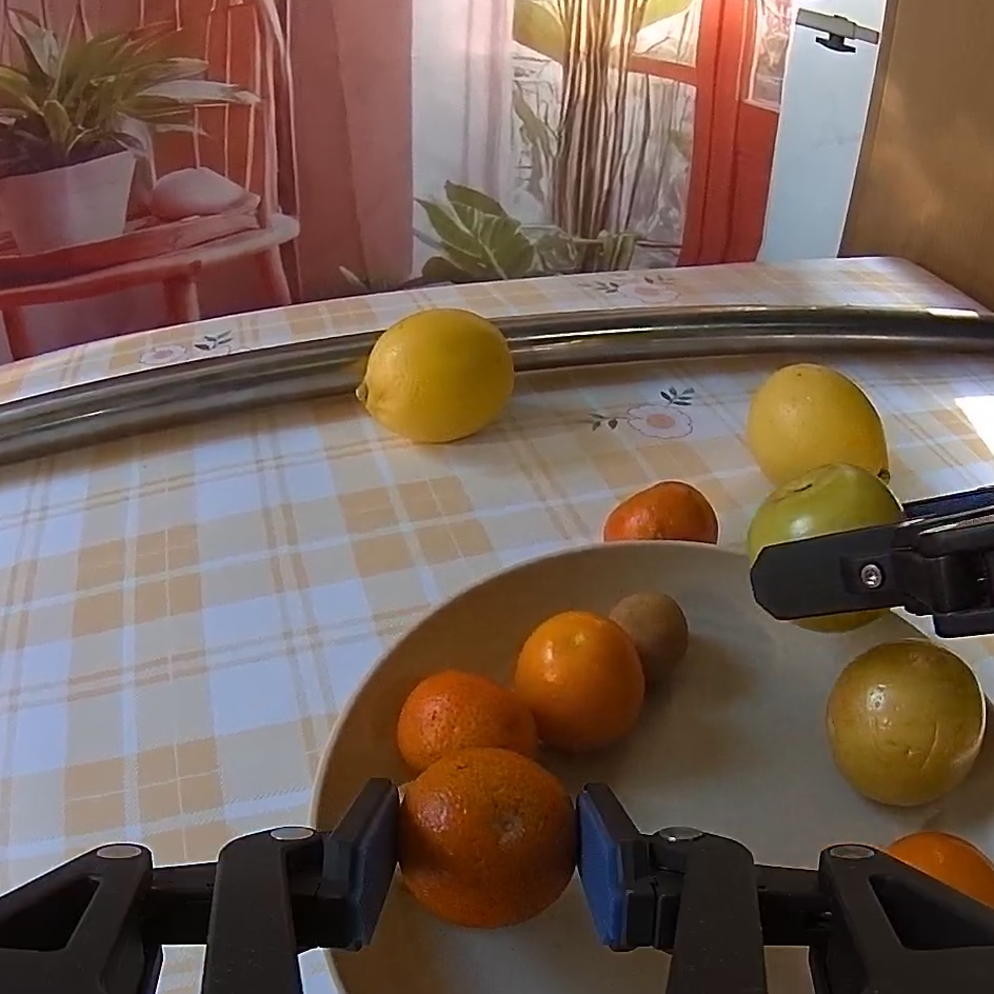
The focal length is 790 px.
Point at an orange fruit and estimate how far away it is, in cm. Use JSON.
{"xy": [488, 833], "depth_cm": 13.3}
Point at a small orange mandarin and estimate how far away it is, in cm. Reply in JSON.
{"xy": [945, 857], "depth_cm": 16.1}
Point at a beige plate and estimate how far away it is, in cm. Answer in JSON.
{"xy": [728, 753], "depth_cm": 21.8}
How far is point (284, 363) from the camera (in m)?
0.336
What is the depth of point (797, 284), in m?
0.504
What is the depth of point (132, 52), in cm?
50.6
